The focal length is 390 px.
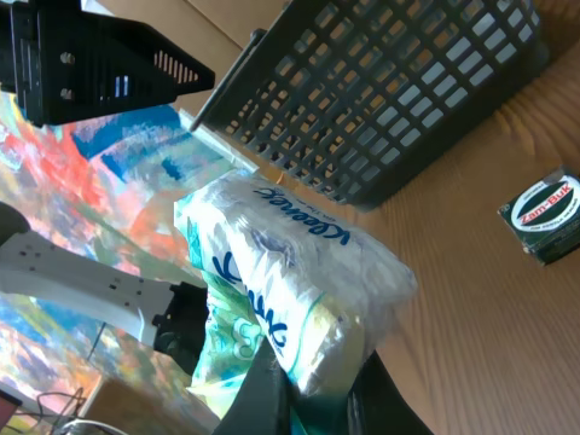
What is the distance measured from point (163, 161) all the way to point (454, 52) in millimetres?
783

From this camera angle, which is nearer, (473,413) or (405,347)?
(473,413)

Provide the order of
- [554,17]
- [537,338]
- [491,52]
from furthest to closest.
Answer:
[554,17] → [491,52] → [537,338]

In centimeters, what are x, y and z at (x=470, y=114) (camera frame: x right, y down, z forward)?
(22.8, -13.0, 48.2)

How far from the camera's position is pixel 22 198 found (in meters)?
1.127

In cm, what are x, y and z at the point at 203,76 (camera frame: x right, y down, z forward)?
(-7.3, -12.0, 33.5)

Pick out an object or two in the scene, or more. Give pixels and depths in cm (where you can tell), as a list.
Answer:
- small green Zam-Buk box [558, 215]: 28.5 cm
- dark mesh basket [405, 85]
- pack [285, 278]: 6.8 cm

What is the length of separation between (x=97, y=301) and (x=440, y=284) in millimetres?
376

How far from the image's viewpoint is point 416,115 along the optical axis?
483 mm

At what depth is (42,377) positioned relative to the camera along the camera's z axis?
159.3 cm

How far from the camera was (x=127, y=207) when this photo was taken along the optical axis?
43.76 inches

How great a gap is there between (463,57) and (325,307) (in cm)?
46.5

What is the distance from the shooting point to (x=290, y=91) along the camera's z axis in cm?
47.1

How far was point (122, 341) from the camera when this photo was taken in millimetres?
1432

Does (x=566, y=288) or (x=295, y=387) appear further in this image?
(x=566, y=288)

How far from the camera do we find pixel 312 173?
54.3cm

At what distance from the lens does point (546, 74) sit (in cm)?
44.0

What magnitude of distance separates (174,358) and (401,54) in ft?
1.439
